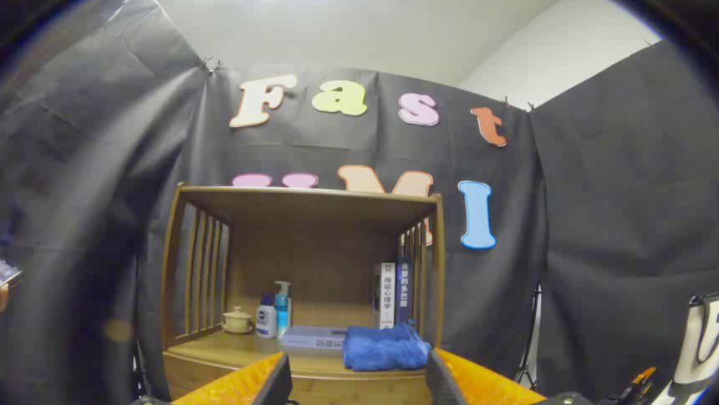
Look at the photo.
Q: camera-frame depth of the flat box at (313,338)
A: 57.9 cm
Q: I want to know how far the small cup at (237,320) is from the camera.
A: 62.9 cm
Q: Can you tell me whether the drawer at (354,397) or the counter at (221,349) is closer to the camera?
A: The drawer
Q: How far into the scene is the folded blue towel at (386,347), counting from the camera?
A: 42.9 cm
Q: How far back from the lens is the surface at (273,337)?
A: 63.5 cm
